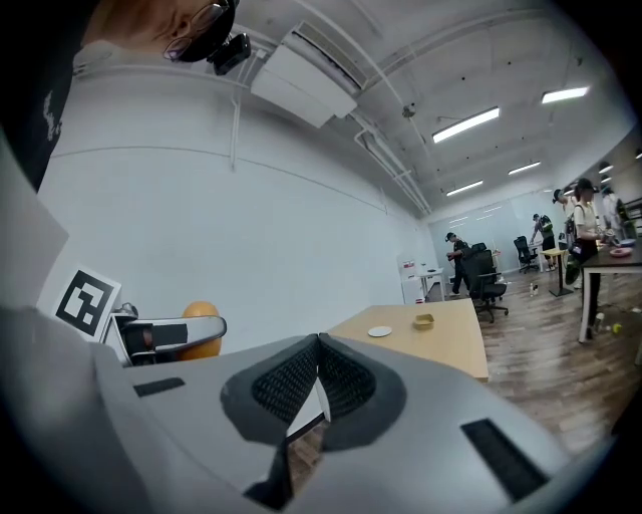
Q1. What is the Euclidean distance between the spot at pixel x=368, y=146 and the spot at pixel x=354, y=124 in metres?
A1. Roughly 0.722 meters in a straight line.

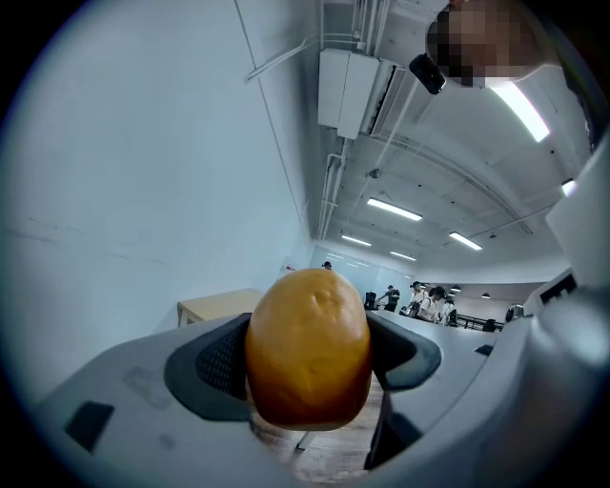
Q2. What is the Euclidean distance between the spot at pixel x=400, y=249 and the spot at pixel x=197, y=168 in metres?
A2. Roughly 6.360 meters in a straight line.

